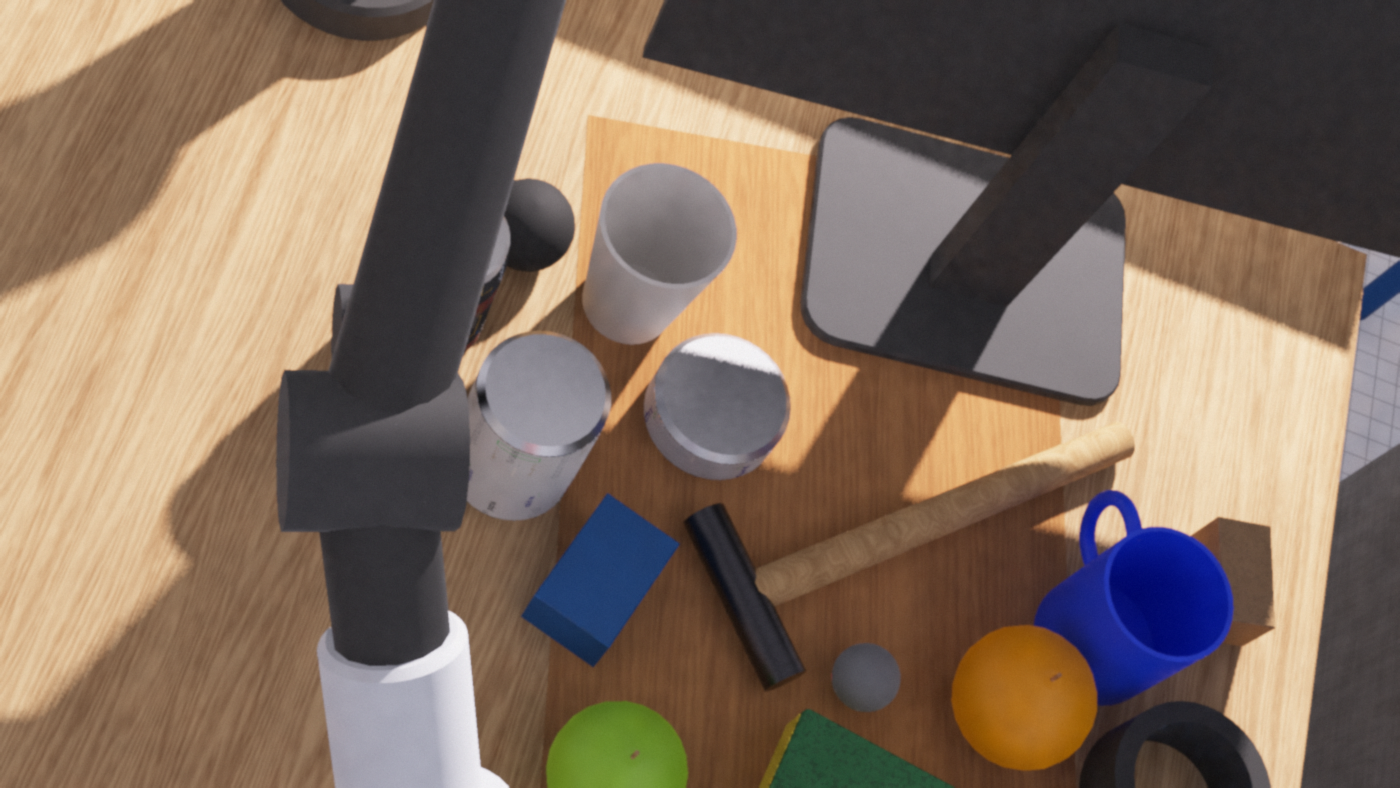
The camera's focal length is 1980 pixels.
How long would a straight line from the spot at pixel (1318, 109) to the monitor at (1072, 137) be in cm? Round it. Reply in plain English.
About 14 cm, straight-line.
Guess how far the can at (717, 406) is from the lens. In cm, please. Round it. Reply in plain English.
It's roughly 118 cm from the lens.
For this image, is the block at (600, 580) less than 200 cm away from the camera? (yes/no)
Yes
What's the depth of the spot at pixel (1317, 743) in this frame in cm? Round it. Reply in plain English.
The camera is 158 cm from the spot at pixel (1317, 743).
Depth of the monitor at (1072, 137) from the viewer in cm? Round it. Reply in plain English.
Depth: 111 cm.
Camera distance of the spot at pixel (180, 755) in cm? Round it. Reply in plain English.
The depth is 105 cm.
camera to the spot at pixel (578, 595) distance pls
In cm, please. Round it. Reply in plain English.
I'd estimate 110 cm.
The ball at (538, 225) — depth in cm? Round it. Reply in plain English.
Its depth is about 117 cm.
